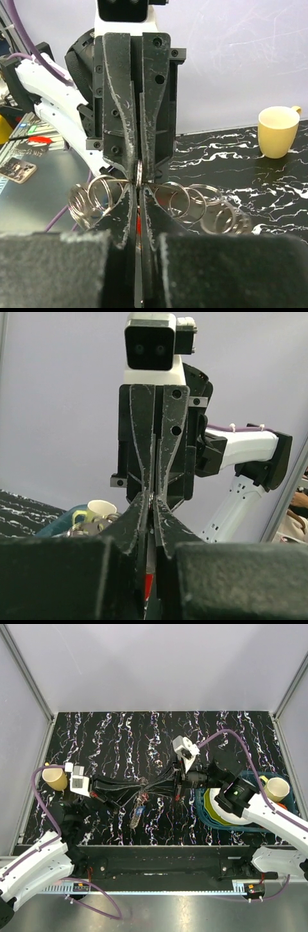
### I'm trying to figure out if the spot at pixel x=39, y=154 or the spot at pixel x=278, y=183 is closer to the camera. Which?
the spot at pixel x=278, y=183

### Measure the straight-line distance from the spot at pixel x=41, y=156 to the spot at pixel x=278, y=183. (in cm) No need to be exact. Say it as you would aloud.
seventy centimetres

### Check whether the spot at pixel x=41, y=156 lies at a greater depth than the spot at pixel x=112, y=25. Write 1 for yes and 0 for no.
1

